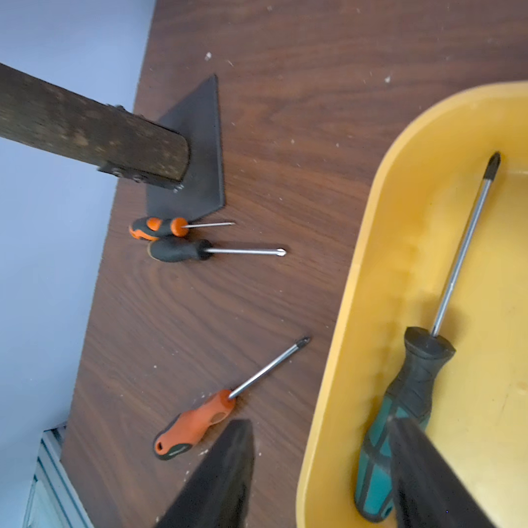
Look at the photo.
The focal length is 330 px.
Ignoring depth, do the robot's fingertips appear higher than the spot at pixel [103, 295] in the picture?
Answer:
No.
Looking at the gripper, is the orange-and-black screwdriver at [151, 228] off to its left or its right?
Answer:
I'd say left.
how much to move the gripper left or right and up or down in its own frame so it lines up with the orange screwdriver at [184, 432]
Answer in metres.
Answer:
It's 0.112m to the left and 0.182m down.
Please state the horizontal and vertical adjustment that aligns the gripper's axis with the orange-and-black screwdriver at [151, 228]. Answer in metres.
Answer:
Shift 0.175m to the left and 0.057m down.
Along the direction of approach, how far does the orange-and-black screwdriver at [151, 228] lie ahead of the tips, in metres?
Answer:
That'd be 0.275m.
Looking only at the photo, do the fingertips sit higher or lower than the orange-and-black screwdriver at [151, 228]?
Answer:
The fingertips are lower in the photo.
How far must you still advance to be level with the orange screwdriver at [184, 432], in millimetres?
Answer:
Approximately 135mm.
